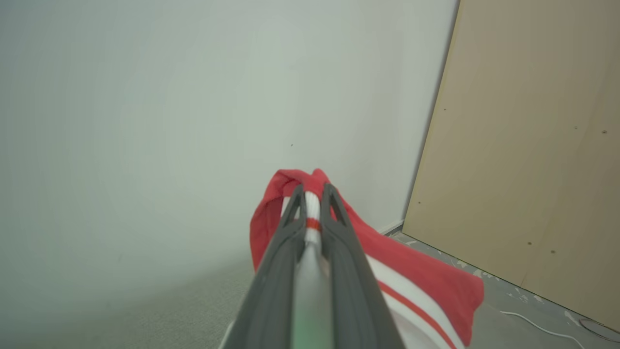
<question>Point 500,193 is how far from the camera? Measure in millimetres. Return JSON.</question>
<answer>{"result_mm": 1031}</answer>
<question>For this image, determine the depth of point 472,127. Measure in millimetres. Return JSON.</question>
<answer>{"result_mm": 1063}</answer>
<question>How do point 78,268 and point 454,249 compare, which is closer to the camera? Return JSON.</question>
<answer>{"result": "point 78,268"}</answer>
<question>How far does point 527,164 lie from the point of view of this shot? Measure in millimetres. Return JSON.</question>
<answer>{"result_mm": 949}</answer>
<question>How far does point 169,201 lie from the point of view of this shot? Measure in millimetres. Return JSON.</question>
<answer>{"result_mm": 480}</answer>
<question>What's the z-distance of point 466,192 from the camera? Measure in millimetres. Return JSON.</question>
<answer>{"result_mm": 1116}</answer>
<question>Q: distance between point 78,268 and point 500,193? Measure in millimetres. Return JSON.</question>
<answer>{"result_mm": 1434}</answer>
